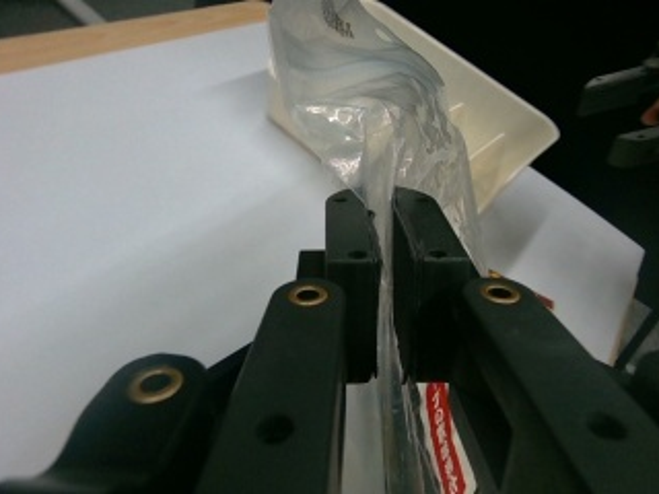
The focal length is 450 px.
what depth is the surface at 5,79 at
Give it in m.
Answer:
About 0.357 meters
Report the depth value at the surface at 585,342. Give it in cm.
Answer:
About 36.2 centimeters
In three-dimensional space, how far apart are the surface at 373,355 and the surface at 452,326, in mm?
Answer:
About 17 millimeters
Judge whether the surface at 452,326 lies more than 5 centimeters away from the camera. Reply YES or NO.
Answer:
YES
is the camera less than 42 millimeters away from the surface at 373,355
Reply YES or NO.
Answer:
NO
